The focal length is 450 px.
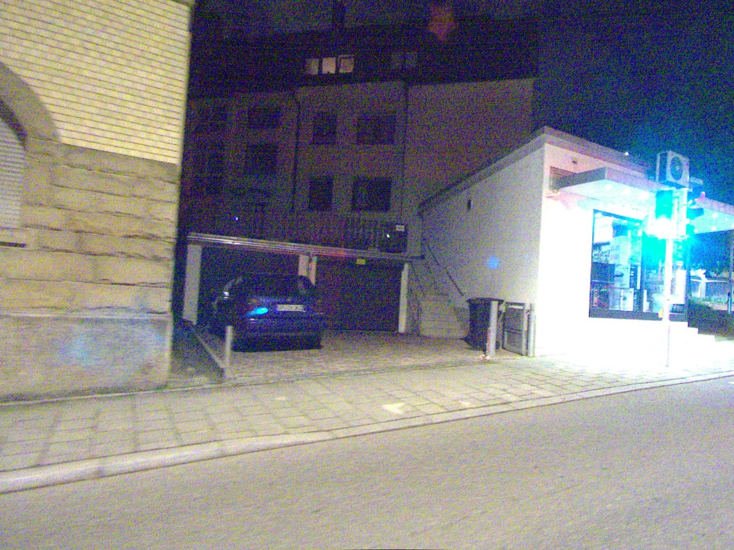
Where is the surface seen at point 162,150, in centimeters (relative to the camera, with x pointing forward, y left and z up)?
(566, 246, 145)

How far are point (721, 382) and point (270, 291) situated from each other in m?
8.20

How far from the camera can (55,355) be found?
5.13 meters

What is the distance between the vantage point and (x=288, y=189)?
19.3 metres

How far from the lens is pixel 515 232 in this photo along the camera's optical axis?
9.46m

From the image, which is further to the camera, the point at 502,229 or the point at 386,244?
the point at 386,244

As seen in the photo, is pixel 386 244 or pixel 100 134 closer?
pixel 100 134

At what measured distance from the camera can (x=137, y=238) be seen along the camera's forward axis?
18.1 feet

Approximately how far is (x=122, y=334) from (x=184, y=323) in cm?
547

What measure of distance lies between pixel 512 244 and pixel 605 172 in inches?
95.4

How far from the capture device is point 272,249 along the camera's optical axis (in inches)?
497

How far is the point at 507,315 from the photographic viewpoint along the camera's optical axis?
9.14 metres

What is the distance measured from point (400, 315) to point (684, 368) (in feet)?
25.2

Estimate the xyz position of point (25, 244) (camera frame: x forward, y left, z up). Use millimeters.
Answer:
(5077, 3622, 315)

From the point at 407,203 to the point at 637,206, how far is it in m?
8.85

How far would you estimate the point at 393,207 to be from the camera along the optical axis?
18075 millimetres

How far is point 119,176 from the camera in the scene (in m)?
5.47

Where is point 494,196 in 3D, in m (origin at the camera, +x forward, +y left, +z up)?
(10.56, -3.05, 1.79)

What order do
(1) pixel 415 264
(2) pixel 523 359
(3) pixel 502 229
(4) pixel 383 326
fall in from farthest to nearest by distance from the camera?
(1) pixel 415 264 → (4) pixel 383 326 → (3) pixel 502 229 → (2) pixel 523 359

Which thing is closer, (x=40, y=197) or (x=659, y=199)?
(x=40, y=197)

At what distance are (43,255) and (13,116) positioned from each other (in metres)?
1.43

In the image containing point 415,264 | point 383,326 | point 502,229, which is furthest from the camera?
point 415,264

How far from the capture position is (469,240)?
11876mm
